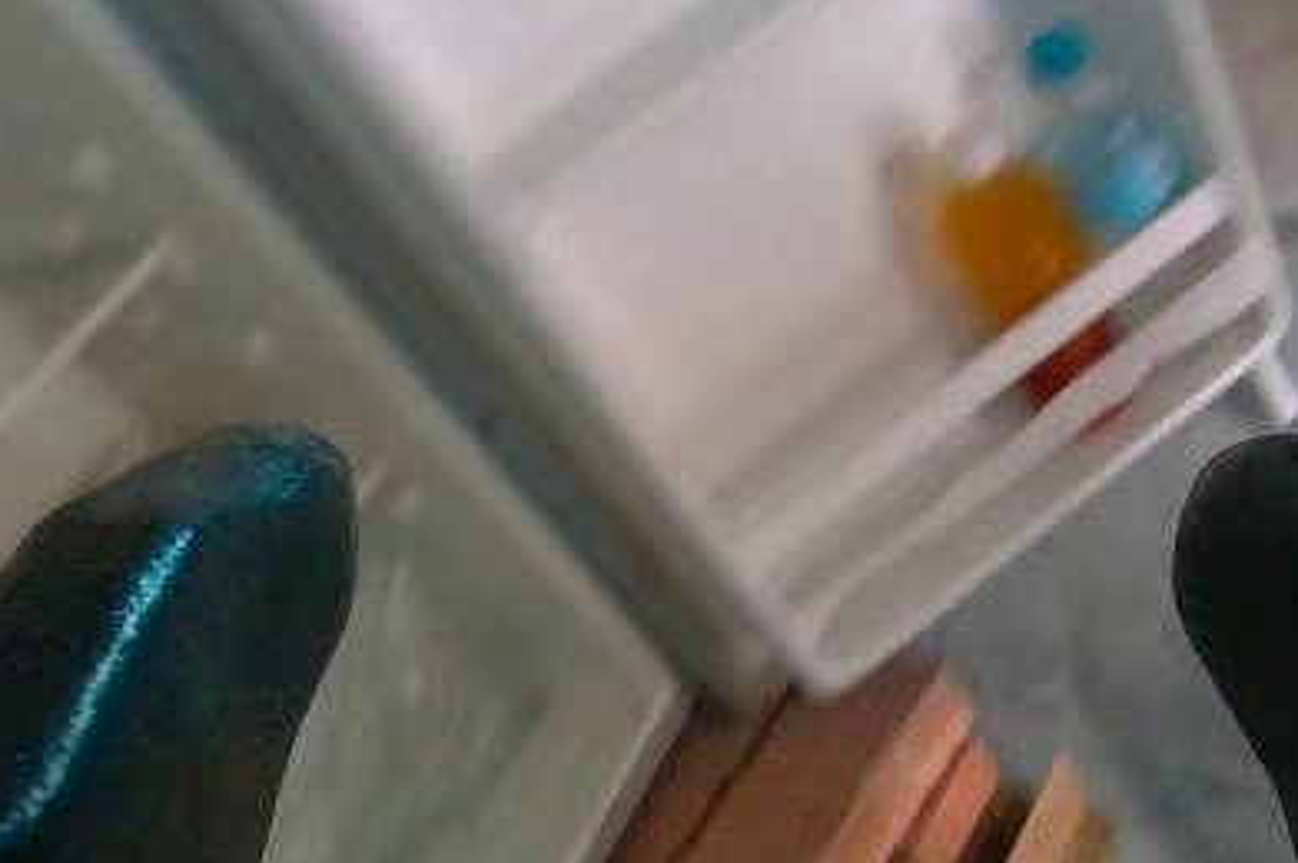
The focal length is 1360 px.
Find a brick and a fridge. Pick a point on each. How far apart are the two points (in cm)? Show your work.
Brick: at (808, 824), depth ≈ 77.3 cm
Fridge: at (403, 38), depth ≈ 57.9 cm
Offset in the image plane ≈ 43.9 cm
Depth offset = 77.3 - 57.9 = 19.4 cm
Straight-line distance = √(offset in the image plane² + depth offset²) = √(43.9² + 19.4²) = 48.0 cm
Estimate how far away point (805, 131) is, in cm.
66.9
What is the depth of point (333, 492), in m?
0.098
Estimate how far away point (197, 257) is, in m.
0.637
